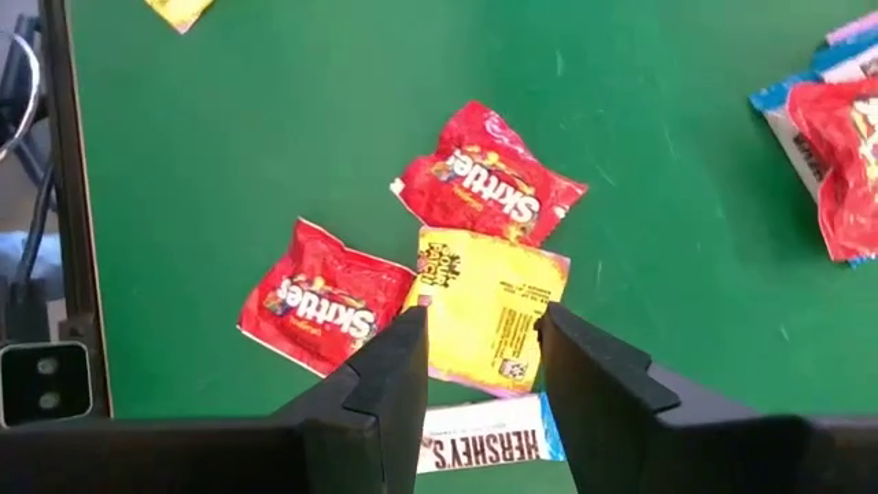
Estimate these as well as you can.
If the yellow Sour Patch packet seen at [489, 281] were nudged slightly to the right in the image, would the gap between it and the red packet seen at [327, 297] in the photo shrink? no
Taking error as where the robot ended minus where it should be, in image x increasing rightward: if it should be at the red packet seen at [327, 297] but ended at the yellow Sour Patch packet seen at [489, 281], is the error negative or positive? positive
